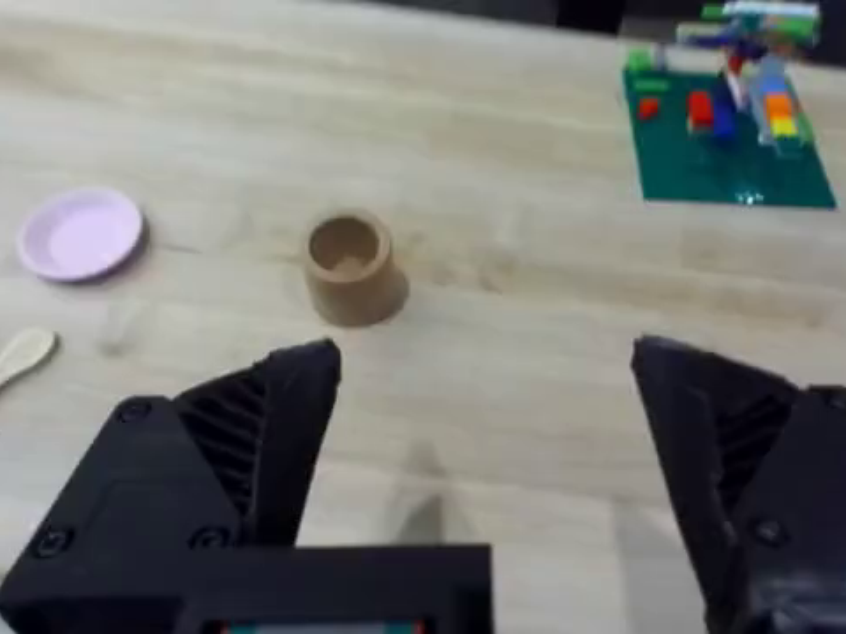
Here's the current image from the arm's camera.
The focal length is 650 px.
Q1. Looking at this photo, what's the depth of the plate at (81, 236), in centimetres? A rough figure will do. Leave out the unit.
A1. 45

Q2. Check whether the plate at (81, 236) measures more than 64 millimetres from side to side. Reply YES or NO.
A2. YES.

